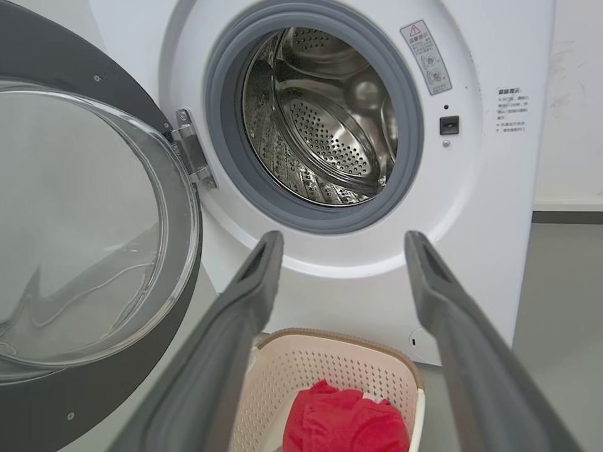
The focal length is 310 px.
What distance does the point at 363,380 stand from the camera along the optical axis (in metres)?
0.560

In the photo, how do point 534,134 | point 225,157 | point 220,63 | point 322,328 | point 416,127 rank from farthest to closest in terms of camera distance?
1. point 322,328
2. point 225,157
3. point 220,63
4. point 416,127
5. point 534,134

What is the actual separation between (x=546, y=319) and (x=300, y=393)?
21.79 inches

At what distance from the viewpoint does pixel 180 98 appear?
0.522m

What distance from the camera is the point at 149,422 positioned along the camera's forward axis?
0.189 feet

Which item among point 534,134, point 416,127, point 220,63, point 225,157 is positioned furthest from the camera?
point 225,157

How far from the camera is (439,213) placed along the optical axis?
425 millimetres

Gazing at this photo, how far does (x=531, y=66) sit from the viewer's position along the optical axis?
0.926 ft

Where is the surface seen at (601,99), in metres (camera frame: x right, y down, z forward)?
(0.756, -0.323, 0.678)

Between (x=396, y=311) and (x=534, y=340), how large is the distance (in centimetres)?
33.1

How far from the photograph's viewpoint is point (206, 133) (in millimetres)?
540

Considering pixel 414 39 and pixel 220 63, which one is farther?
pixel 220 63

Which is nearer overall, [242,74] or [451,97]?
[451,97]

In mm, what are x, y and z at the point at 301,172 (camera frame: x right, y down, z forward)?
(-1, -143, 837)

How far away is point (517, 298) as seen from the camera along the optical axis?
0.424 metres

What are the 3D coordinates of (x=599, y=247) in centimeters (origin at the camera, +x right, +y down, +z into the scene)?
(81.3, 5.8, 74.4)

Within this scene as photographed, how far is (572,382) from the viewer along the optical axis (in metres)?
0.502

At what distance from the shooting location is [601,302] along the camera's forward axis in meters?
0.613

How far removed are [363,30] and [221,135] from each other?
0.281m

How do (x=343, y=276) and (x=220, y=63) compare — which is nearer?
(x=220, y=63)

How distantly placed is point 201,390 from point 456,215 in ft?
1.343

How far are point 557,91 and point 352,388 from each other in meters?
0.870

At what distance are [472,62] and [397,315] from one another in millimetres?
412
